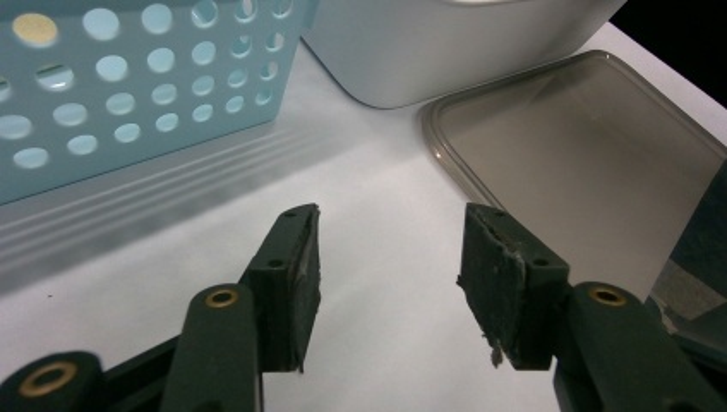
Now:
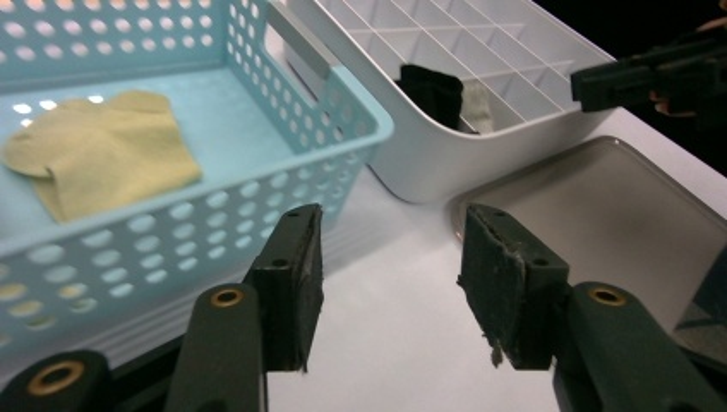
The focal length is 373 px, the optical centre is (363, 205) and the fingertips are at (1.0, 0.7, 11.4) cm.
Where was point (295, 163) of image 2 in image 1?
out of view
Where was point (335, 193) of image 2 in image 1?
[264, 74]
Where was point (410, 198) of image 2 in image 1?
[371, 101]
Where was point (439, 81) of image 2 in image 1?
out of view
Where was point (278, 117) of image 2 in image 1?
out of view
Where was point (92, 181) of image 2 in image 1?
out of view
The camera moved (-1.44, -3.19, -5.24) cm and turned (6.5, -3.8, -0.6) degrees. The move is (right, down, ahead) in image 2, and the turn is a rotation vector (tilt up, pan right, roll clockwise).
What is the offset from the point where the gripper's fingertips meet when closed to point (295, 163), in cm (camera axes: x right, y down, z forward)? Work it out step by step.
Match in image 1: out of view, so can't triangulate
Depth by eye ≈ 16.5 cm
Right of the camera = (x - centre x) × depth / focal length = (295 - 363) × 16.5 / 373 = -3.0 cm
Down from the camera = (y - centre y) × depth / focal length = (163 - 205) × 16.5 / 373 = -1.9 cm
Offset = (right, down, depth) - fingertips = (-3.0, -1.9, 16.5) - (1.0, 0.7, 11.4) = (-4.0, -2.6, 5.1) cm
Between the fingers? no
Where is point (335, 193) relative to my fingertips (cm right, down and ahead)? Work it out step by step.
Match in image 1: (264, 74)
Lens distortion: small
Without the rotation = (264, 74) rotated by (-6.5, 3.8, 0.6) degrees = (294, 121)
Parallax in y = 121 - 193 = -72 px
Pixels from centre = 121 - 205 = -84 px
Depth = (focal length × move down - pixels from centre × move ahead) / parallax = (373 × (-3.19) - (-84) × (-5.24)) / (-72) = (-1189.87 - 440.16) / (-72) = -1630.03 / (-72) = 22.6 cm
Right of the camera = (x - centre x) × depth / focal length = (335 - 363) × 22.6 / 373 = -1.7 cm
Down from the camera = (y - centre y) × depth / focal length = (193 - 205) × 22.6 / 373 = -0.7 cm
Offset = (right, down, depth) - fingertips = (-1.7, -0.7, 22.6) - (1.0, 0.7, 11.4) = (-2.7, -1.4, 11.2) cm
Between the fingers? no
